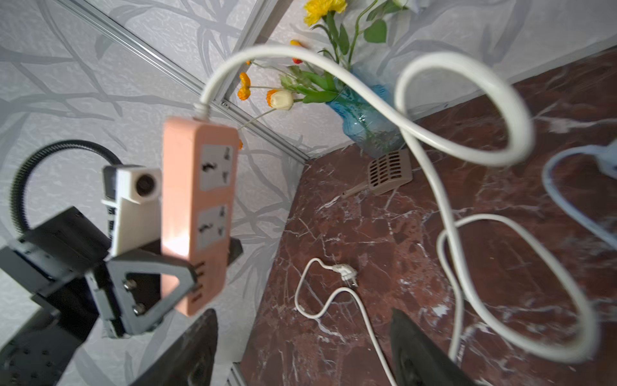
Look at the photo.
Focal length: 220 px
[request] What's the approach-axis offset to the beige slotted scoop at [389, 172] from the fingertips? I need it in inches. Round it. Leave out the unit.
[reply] 15
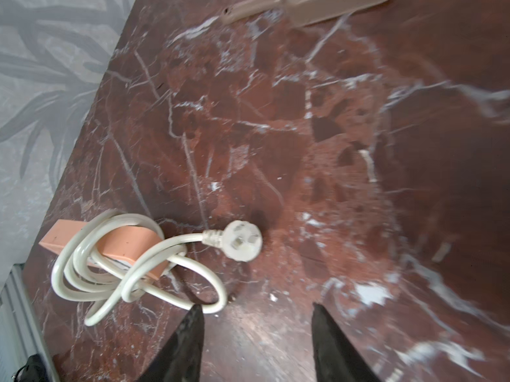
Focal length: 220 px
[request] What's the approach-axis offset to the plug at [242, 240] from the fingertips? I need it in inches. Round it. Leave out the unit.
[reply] 3
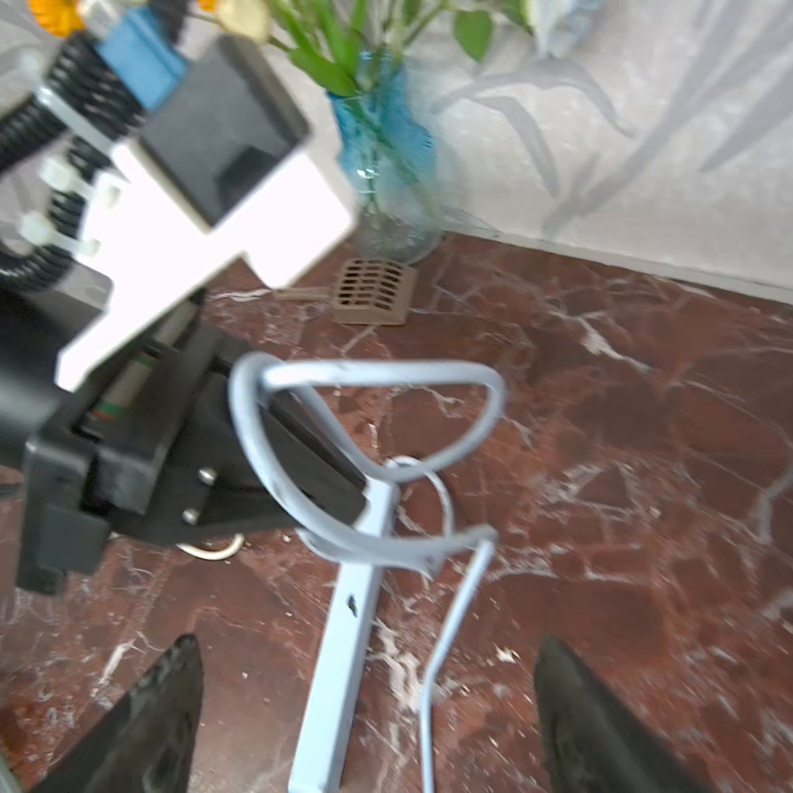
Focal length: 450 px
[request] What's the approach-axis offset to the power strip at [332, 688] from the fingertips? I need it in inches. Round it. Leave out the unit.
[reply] 6
